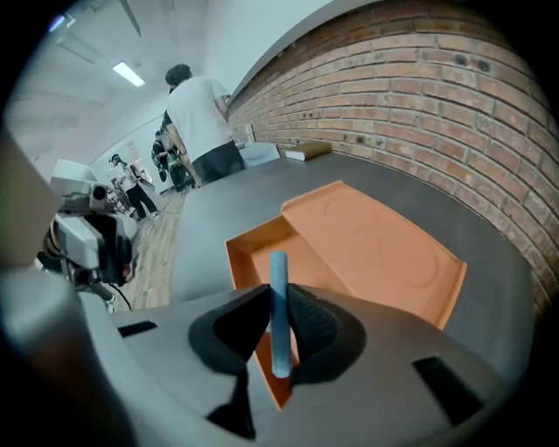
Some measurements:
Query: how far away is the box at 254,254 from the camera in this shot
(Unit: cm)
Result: Maybe 23.3 centimeters.
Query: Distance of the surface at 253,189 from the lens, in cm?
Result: It's roughly 45.5 centimeters from the lens.
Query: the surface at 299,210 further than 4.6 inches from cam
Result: Yes.
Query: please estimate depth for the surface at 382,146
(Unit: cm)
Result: That's 40.9 centimeters.
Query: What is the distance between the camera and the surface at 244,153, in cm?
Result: 115.8 centimeters from the camera.
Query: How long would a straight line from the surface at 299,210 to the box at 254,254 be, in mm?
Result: roughly 113 millimeters
